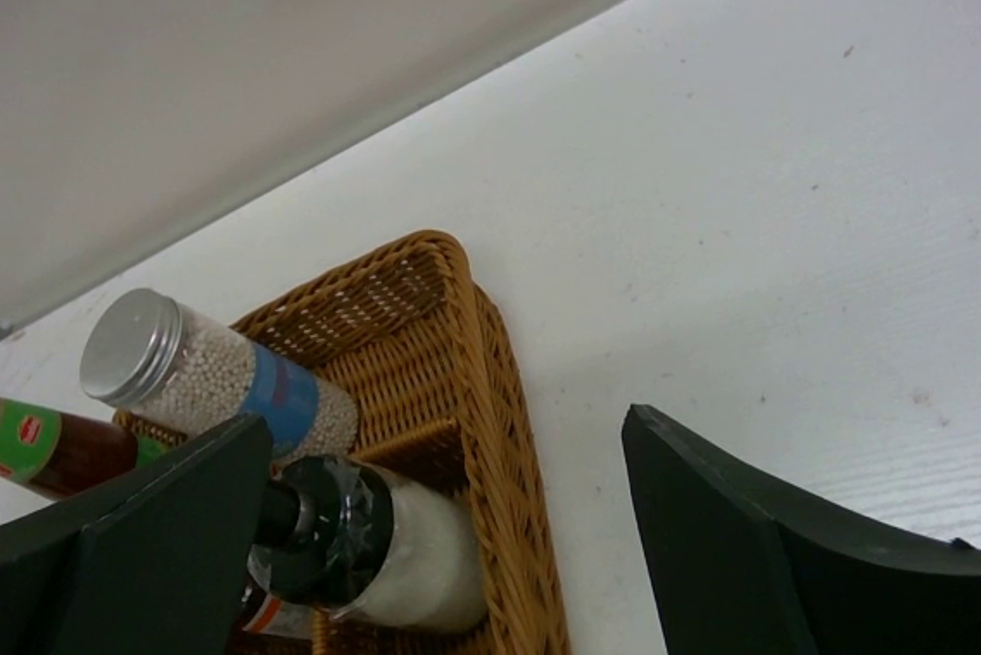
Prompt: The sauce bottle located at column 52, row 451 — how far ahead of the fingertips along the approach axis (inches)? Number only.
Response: 4.0

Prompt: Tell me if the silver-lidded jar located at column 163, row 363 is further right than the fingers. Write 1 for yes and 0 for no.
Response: 0

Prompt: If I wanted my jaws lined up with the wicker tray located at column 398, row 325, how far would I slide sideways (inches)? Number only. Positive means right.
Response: -1.5

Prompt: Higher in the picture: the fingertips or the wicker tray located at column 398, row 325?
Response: the wicker tray located at column 398, row 325

